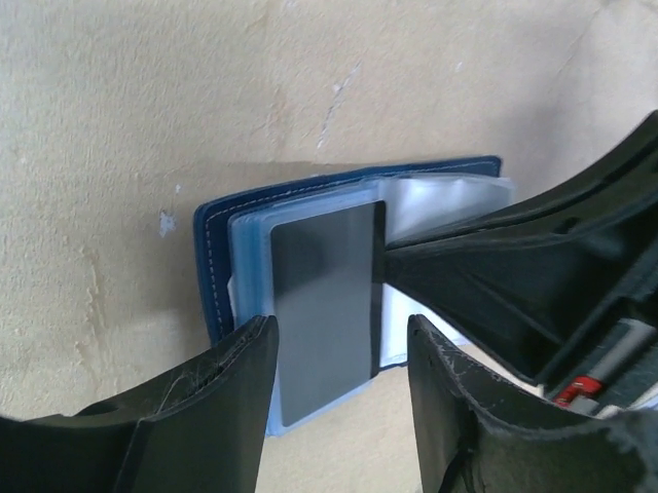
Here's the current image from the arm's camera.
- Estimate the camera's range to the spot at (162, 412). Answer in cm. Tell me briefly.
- The estimated depth of the spot at (162, 412) from the camera is 7.0cm.
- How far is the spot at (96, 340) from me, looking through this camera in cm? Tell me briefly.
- Looking through the camera, the spot at (96, 340) is about 15.0cm away.
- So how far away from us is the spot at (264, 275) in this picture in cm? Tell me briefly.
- In this image, the depth of the spot at (264, 275) is roughly 14.9cm.
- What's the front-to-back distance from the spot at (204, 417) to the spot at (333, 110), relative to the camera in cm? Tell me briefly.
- Relative to the spot at (204, 417), the spot at (333, 110) is further back by 8.8cm.
